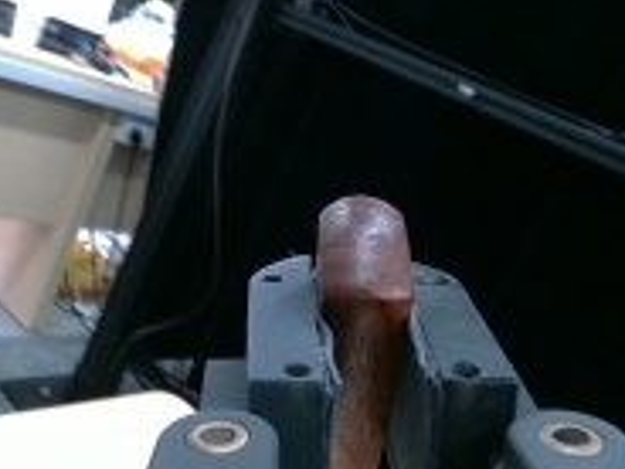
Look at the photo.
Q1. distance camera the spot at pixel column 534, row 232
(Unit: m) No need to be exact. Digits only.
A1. 1.3

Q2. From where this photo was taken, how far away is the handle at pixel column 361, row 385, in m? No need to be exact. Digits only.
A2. 0.1

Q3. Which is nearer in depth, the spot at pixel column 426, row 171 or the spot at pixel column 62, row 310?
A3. spot at pixel column 426, row 171

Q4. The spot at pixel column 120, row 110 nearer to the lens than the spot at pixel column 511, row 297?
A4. No

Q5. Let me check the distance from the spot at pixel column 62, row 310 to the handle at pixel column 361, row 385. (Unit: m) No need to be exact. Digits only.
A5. 2.3

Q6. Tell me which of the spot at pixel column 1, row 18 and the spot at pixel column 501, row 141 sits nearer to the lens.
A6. spot at pixel column 501, row 141

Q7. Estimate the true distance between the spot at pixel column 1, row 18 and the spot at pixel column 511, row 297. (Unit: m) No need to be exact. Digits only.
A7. 1.4

